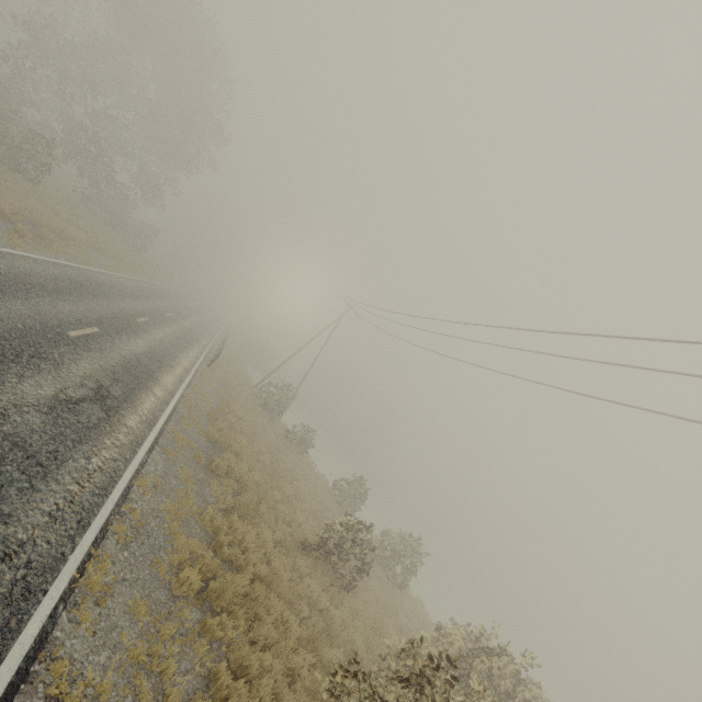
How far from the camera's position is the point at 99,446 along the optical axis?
7.65 metres

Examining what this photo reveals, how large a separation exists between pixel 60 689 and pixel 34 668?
0.38m

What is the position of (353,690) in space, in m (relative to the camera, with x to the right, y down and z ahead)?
(0.05, 6.10, 6.31)

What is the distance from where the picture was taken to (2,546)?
14.9ft

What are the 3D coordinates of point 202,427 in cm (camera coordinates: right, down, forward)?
(-581, 298, 1373)

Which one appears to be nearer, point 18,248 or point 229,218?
point 18,248

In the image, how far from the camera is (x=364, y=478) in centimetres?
2408

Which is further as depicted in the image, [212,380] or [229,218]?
[229,218]

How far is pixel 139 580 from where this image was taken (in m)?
6.13

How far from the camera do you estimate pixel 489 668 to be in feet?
28.6

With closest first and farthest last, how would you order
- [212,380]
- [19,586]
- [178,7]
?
[19,586]
[212,380]
[178,7]

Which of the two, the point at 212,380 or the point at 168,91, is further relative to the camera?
the point at 168,91

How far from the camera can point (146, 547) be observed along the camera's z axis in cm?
684

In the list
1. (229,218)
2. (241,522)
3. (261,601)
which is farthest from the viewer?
(229,218)

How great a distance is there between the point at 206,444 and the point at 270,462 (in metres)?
4.30

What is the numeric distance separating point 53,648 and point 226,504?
6.53 metres
